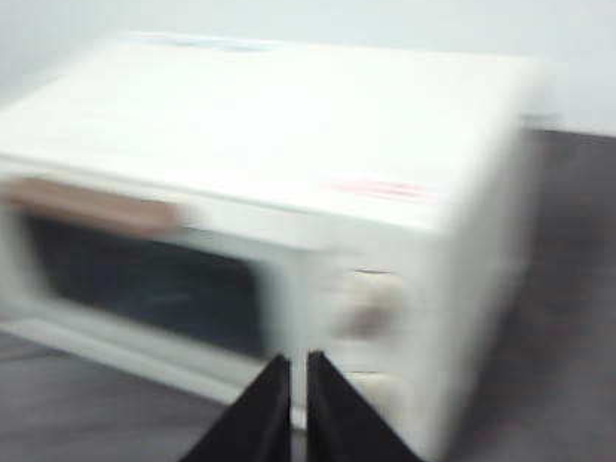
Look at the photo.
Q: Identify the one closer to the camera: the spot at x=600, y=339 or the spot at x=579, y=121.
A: Looks like the spot at x=600, y=339.
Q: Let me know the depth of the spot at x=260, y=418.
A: Close to 9.6 cm.
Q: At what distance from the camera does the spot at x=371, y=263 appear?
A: It's roughly 33.4 cm from the lens.
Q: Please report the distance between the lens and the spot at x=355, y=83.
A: About 44.7 cm.
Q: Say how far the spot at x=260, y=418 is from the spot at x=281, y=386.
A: About 1.2 cm apart.
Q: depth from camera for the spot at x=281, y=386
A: Around 10.7 cm.
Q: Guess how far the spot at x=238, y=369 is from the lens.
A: 45.8 cm or so.
